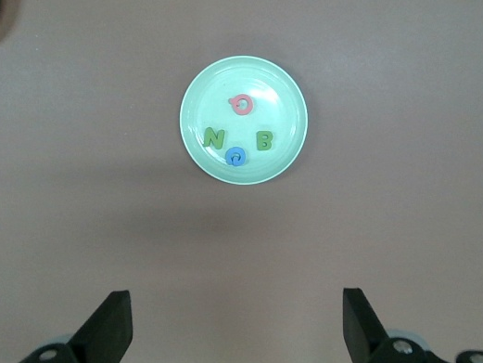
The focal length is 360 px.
How wide should I open the fingers to get around the green plate?
approx. 199 mm

